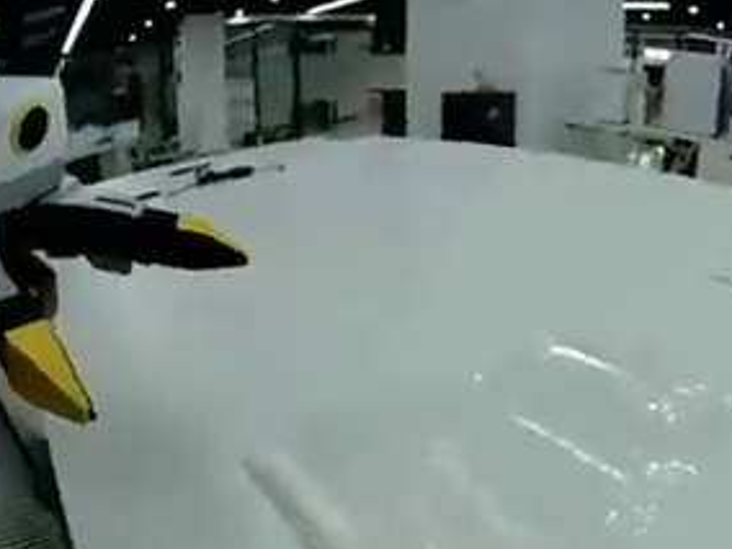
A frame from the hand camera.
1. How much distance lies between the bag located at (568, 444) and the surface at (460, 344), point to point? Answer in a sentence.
The estimated distance from the surface at (460, 344) to the bag located at (568, 444) is 13cm.
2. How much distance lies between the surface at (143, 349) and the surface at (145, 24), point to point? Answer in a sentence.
The surface at (143, 349) and the surface at (145, 24) are 605cm apart.
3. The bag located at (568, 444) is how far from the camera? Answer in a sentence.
The picture puts the bag located at (568, 444) at a depth of 27cm.
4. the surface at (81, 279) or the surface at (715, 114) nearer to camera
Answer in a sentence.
Between the surface at (81, 279) and the surface at (715, 114), the one closer to the camera is the surface at (81, 279).
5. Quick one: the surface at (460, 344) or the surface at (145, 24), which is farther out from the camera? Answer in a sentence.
Comparing the surface at (460, 344) and the surface at (145, 24), the more distant object is the surface at (145, 24).
